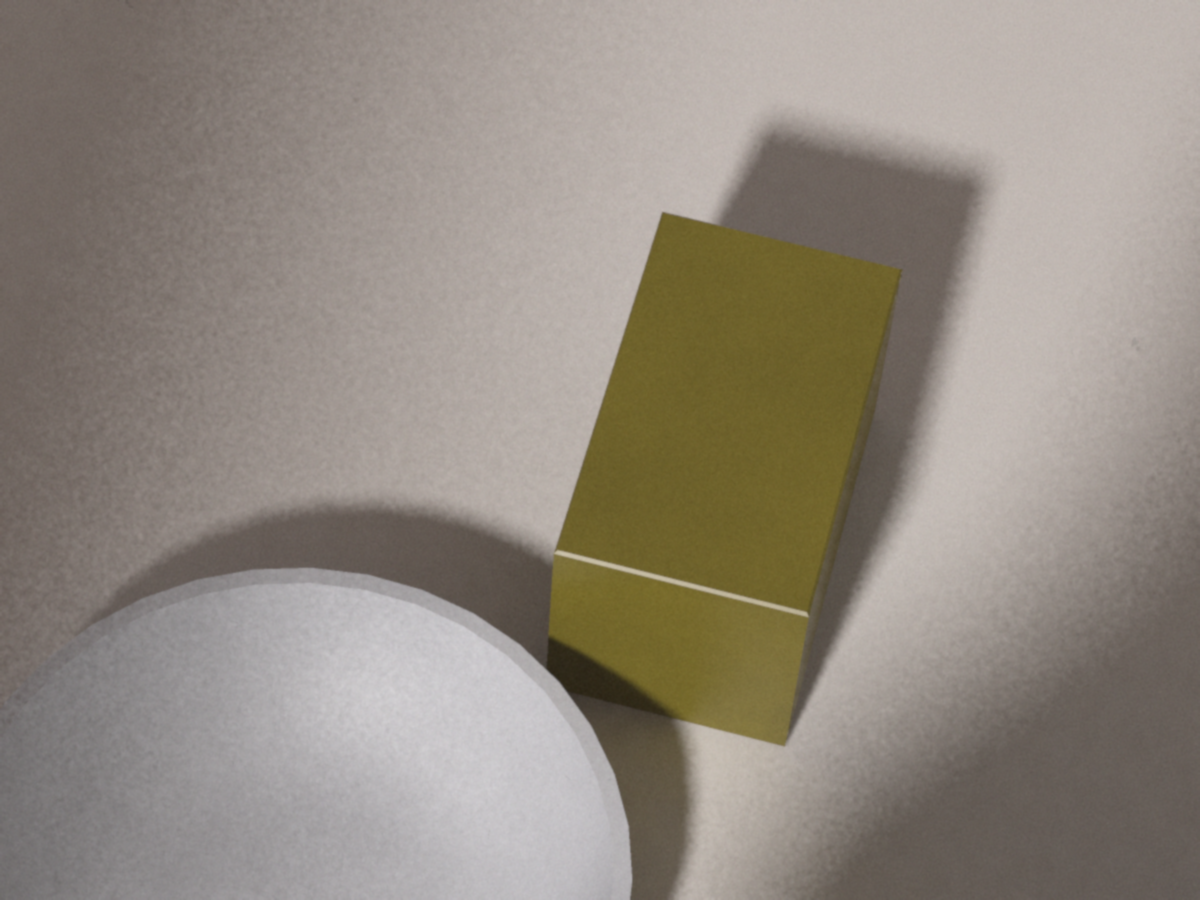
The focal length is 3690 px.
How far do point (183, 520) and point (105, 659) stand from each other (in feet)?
0.154

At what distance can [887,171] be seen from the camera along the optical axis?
0.709 meters

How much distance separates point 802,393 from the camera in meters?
0.625

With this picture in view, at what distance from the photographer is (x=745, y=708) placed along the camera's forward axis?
63.3 centimetres

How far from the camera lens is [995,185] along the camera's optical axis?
70.8 centimetres

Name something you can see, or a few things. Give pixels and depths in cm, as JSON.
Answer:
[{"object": "block", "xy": [719, 478], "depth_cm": 61.5}]

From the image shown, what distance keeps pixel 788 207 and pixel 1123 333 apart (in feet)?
0.223

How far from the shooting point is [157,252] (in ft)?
2.268

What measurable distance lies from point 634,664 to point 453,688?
0.031 meters

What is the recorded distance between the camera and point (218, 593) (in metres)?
0.624

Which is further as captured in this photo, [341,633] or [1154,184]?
[1154,184]

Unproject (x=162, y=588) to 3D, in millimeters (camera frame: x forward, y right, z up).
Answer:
(652, -77, -24)

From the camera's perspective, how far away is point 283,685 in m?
0.631

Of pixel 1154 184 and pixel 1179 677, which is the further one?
pixel 1154 184

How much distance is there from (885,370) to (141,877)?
0.169 metres

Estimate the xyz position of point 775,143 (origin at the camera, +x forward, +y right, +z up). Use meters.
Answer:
(0.711, 0.034, 0.059)

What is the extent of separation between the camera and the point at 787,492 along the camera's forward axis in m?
0.614
